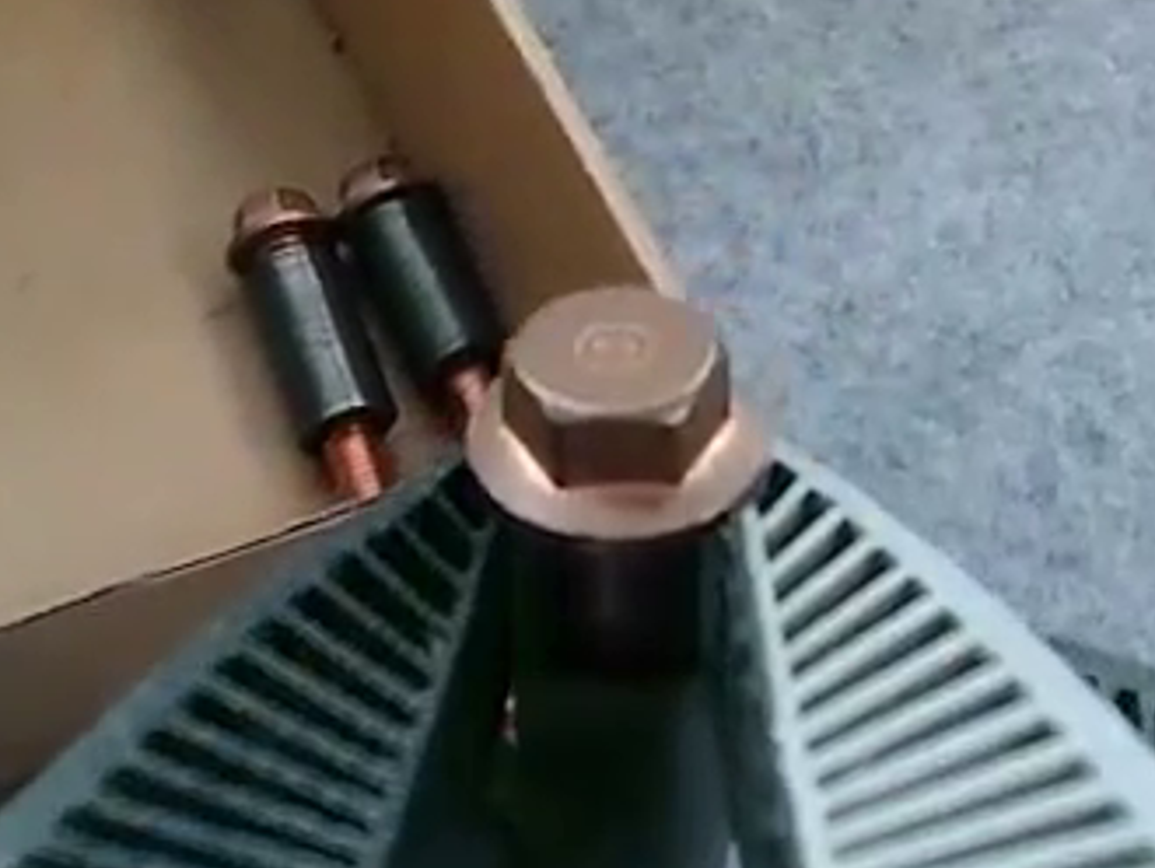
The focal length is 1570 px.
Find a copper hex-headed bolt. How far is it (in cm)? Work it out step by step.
Pixel: (288, 264)
Edge pixels: (271, 362), (362, 326)
Apparent span = √((362 − 271)² + (362 − 326)²) = 98 px
True span ≈ 1.6 cm
Distance = focal length × true span / apparent span = 1570 × 1.6 / 98 = 25.6 cm
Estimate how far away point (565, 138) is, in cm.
24.5
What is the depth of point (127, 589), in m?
0.200
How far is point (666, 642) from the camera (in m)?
0.114
